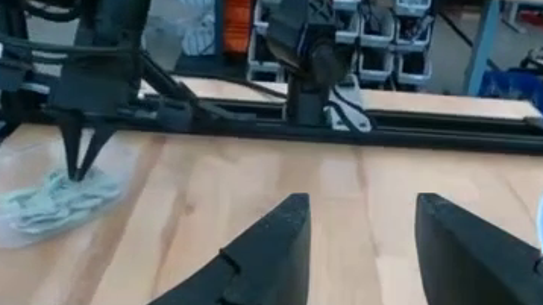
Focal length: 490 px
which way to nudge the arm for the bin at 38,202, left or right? left
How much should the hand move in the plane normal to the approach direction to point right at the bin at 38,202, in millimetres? left 264; down 165
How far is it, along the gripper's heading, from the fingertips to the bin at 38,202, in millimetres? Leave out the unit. 297
